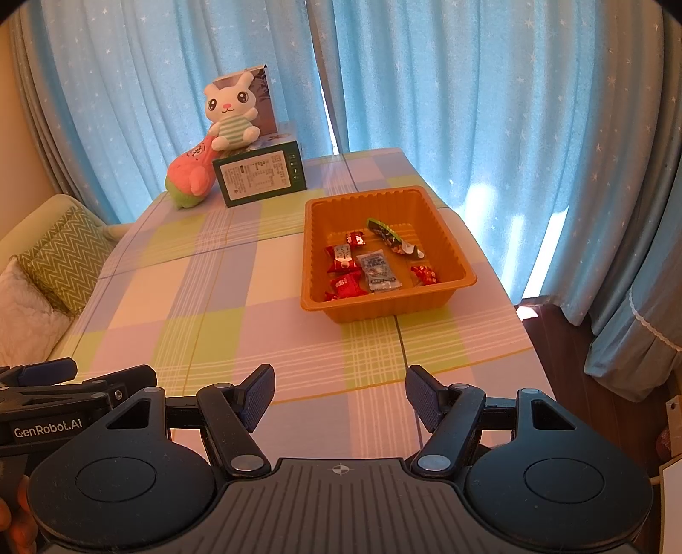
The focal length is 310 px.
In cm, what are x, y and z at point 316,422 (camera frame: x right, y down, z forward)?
(-2.6, 14.2, 33.8)

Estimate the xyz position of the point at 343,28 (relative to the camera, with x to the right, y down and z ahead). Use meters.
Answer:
(0.013, -0.767, 0.684)

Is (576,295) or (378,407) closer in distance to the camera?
(378,407)

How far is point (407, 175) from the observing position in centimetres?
73.6

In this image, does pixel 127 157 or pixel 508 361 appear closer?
pixel 508 361

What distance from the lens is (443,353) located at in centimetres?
37.6

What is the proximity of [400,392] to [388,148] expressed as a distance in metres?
0.775

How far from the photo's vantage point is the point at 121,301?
0.544 meters

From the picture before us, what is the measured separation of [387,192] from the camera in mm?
554

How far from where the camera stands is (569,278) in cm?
114.5

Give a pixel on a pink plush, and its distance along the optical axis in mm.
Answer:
(190, 175), 720 mm

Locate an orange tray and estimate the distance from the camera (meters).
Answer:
(458, 262), 0.398 meters

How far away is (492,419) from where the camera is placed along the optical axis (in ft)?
0.272

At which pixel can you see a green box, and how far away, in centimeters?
(260, 177), 70.2 centimeters

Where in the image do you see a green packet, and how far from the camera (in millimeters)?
(386, 232), 521 millimeters

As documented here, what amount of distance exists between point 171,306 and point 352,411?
1.216ft

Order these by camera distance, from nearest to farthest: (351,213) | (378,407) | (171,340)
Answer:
(378,407) < (171,340) < (351,213)

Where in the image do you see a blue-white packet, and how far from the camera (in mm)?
(377,271), 465 mm

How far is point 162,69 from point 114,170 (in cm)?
62.8

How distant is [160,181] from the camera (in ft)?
3.820

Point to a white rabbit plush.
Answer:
(232, 113)

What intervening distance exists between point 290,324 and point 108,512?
41.4 cm

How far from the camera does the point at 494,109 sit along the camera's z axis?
773 mm
